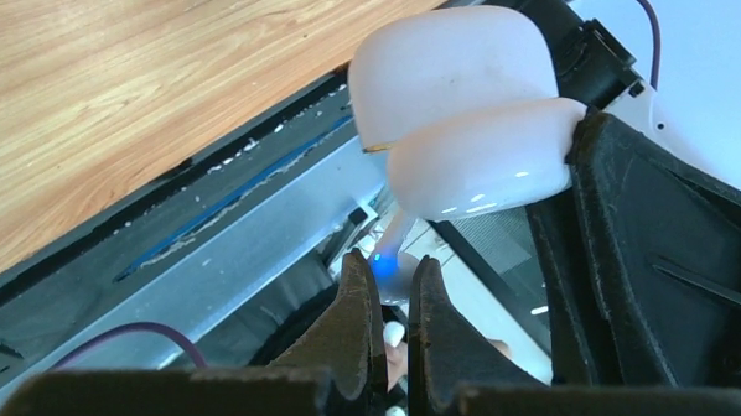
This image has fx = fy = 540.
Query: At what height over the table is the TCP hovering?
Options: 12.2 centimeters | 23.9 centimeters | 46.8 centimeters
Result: 12.2 centimeters
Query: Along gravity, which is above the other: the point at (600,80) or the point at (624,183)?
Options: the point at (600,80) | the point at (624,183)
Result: the point at (624,183)
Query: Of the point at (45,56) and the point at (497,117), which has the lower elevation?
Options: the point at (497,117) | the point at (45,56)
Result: the point at (45,56)
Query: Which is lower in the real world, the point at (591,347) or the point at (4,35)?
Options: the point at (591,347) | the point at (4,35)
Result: the point at (4,35)
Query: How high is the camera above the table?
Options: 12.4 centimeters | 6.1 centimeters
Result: 12.4 centimeters
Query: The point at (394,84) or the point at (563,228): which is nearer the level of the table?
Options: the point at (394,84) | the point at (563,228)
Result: the point at (394,84)
